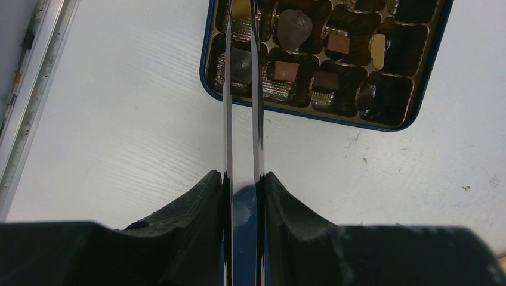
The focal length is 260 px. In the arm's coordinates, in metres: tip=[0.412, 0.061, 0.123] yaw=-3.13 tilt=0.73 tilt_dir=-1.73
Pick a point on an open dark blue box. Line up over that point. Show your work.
Open dark blue box: at (310, 113)
Where the gripper would land: (230, 144)
Offset right in the picture ≈ 0.060 m
Offset up in the picture ≈ 0.033 m
Picture right, in the arm's axes = (cos(yaw), sin(yaw)) = (cos(-3.13), sin(-3.13)) = (-1.000, -0.012)
Picture up, in the arm's axes = (-sin(yaw), cos(yaw)) = (0.012, -1.000)
Move = offset right × picture right + offset up × picture up = 0.060 × (-1.000, -0.012) + 0.033 × (0.012, -1.000) = (-0.060, -0.034) m
New position = tip + move = (0.412, 0.061) + (-0.060, -0.034) = (0.352, 0.027) m
Distance to move = √((-0.060)² + (-0.034)²) = 0.069 m
Lined up to begin with (within 0.02 m)? 0.069 ≥ 0.02, so no
